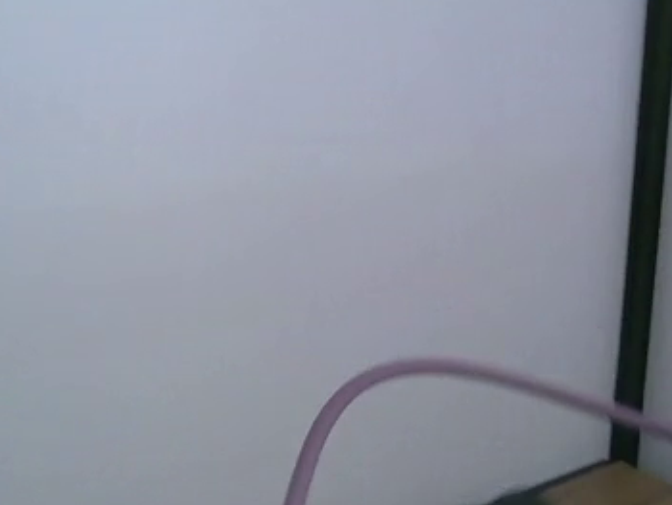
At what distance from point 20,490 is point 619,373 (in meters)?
0.751

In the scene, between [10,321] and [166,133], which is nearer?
[10,321]

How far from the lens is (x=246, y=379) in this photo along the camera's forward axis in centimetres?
71.4

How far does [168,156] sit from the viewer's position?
644 millimetres

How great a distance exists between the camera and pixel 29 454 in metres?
0.621

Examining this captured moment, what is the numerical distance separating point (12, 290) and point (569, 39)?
0.638 meters

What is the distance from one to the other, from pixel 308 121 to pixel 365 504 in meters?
0.414

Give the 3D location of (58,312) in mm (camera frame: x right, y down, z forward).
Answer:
(-226, 49, 616)

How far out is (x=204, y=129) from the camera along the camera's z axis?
0.657 m

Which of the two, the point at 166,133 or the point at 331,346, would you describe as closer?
the point at 166,133

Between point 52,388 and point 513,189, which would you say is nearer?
point 52,388

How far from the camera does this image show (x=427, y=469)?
851 millimetres

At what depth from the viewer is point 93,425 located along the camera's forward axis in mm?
645

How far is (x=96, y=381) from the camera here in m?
0.641

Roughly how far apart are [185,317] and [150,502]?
0.175 m

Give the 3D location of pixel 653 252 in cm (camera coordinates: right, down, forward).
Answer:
(40.8, 0.0, 95.5)

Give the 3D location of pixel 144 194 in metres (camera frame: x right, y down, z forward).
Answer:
(-0.159, -0.047, 0.639)

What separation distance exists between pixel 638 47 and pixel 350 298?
1.589 feet

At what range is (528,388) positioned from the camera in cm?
90.7

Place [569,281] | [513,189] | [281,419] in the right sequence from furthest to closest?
[569,281]
[513,189]
[281,419]

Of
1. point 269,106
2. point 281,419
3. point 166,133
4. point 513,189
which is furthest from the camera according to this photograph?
point 513,189

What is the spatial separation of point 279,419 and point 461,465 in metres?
0.263

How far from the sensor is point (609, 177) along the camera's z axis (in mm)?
927
